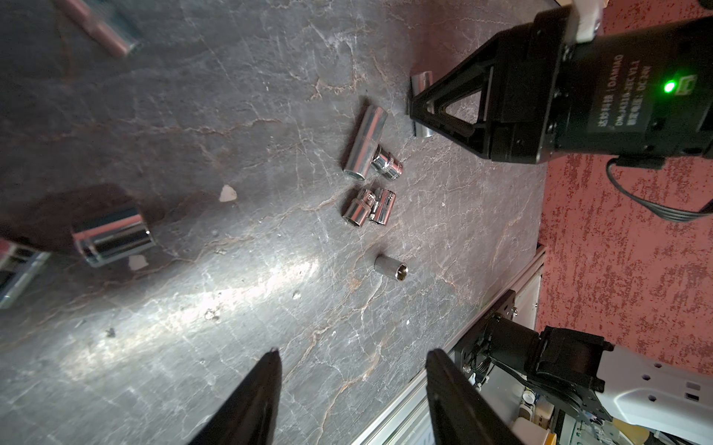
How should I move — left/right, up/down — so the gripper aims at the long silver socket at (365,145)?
0.8 centimeters right, then 5.3 centimeters up

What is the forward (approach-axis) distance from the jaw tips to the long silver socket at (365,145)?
11.5 centimeters

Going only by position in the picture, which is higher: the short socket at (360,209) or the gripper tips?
the short socket at (360,209)

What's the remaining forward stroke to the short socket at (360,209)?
10.2 centimeters

